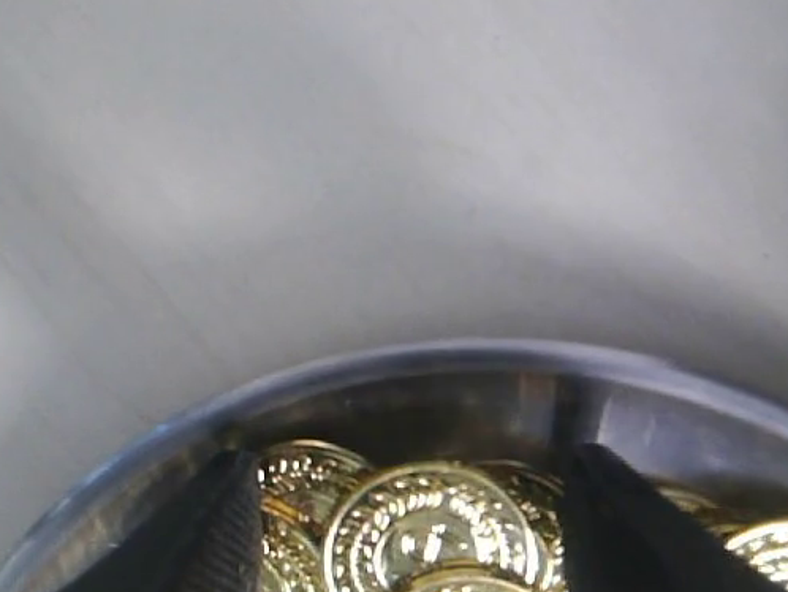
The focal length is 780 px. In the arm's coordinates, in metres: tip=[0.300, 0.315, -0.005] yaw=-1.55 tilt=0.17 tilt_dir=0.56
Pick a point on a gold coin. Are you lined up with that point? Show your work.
Gold coin: at (423, 532)
Where the gripper would land: (414, 508)
Error right in the image ~ 0.001 m
Error up in the image ~ -0.004 m
Image right, in the arm's axes = (cos(yaw), sin(yaw)) = (cos(-1.55), sin(-1.55)) = (0.021, -1.000)
Image up, in the arm's axes = (-sin(yaw), cos(yaw)) = (1.000, 0.021)
Move = error right * image right + error up * image up = 0.001 * (0.021, -1.000) + (-0.004) * (1.000, 0.021) = (-0.004, -0.001) m
New position = tip + move = (0.300, 0.315) + (-0.004, -0.001) = (0.296, 0.314) m
Distance to move = sqrt((-0.004)**2 + (-0.001)**2) = 0.004 m
Lined up (within 0.02 m)? 0.004 < 0.02, so yes
